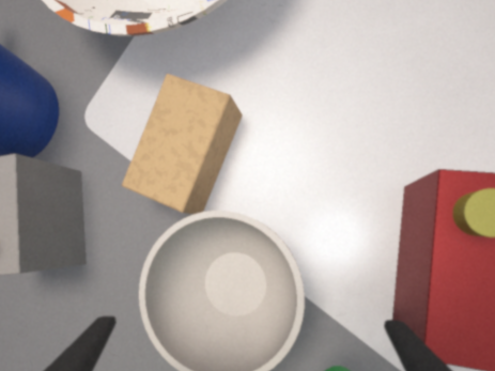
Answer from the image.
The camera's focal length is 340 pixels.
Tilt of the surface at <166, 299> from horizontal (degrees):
68 degrees
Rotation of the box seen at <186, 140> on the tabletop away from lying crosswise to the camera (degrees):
67 degrees
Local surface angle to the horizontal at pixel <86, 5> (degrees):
52 degrees
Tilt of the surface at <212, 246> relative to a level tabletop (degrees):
46 degrees
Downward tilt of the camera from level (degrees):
77 degrees
